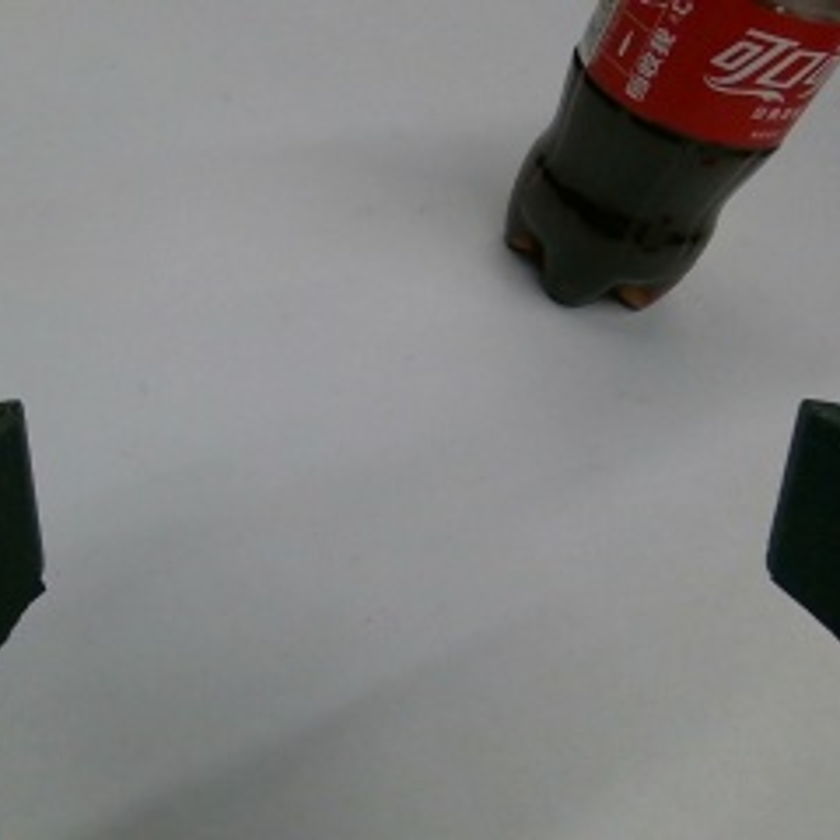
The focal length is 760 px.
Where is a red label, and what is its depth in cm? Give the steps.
Pixel: (715, 64)
Opposite edges: (601, 42), (816, 90)
Size in pixels = √((816 − 601)² + (90 − 42)²) = 220 px
Physical size ≈ 5.3 cm
Depth = focal length × physical size ÷ size in pixels = 760 × 5.3 ÷ 220 = 18.3 cm
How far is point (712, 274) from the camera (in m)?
0.274
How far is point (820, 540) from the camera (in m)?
0.085
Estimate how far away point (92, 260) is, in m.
0.213
